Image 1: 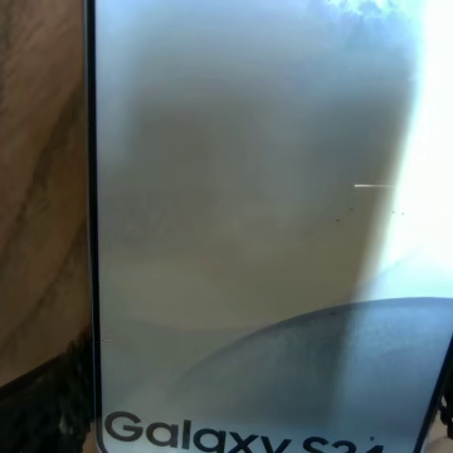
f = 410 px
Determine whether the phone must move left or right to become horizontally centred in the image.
Left
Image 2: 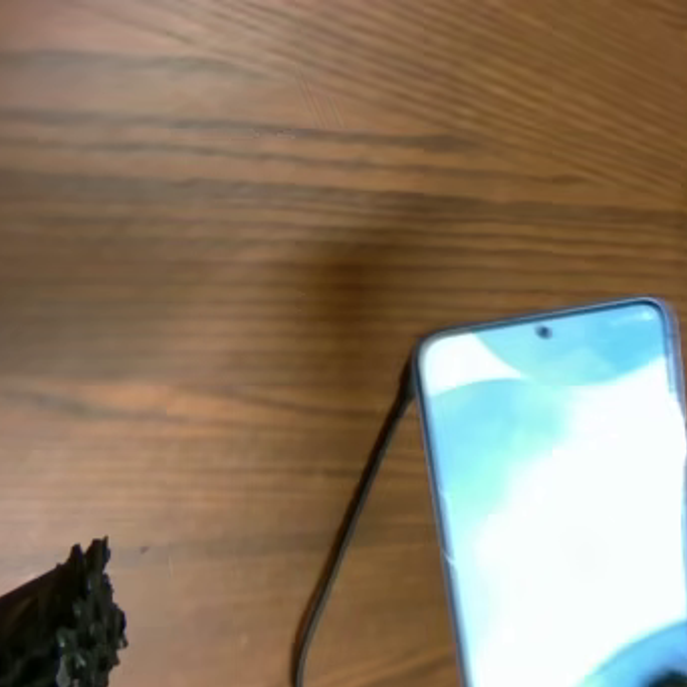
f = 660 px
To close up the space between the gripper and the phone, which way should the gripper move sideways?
Right
